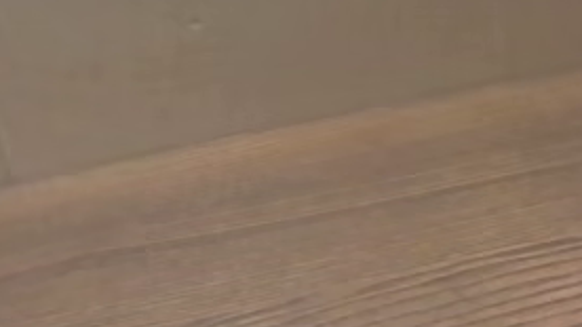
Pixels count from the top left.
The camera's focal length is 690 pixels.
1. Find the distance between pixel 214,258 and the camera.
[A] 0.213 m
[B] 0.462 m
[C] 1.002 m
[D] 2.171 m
[B]
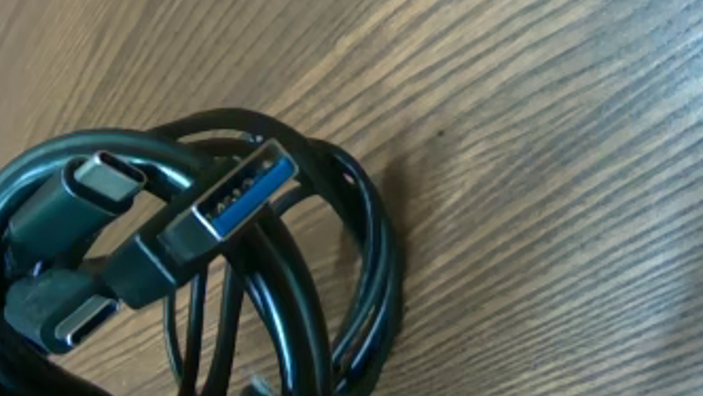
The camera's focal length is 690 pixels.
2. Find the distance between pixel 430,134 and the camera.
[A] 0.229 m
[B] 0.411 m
[A]
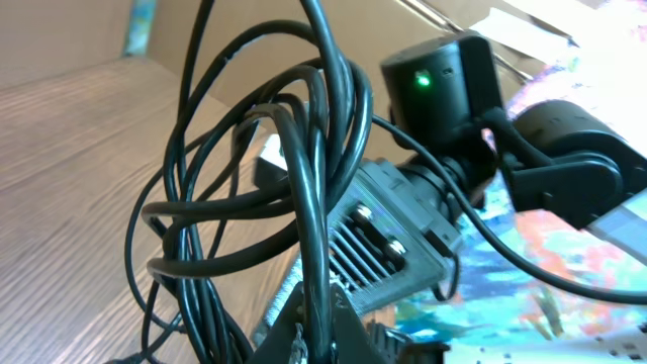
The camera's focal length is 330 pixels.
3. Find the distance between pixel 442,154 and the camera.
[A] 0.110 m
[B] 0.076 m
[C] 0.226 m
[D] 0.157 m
[C]
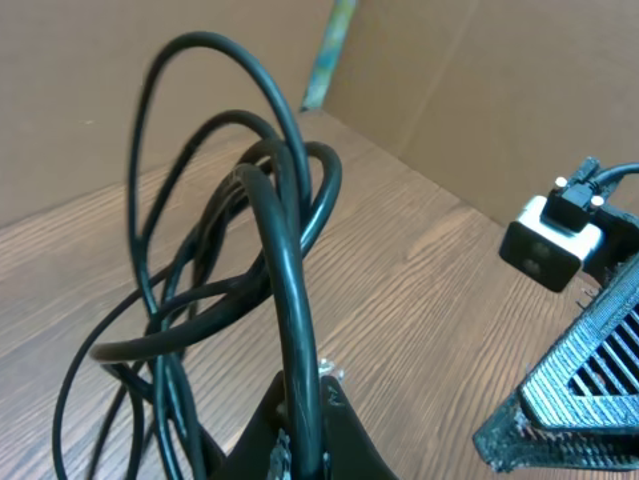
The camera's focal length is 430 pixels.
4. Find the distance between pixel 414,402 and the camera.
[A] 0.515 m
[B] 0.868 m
[A]
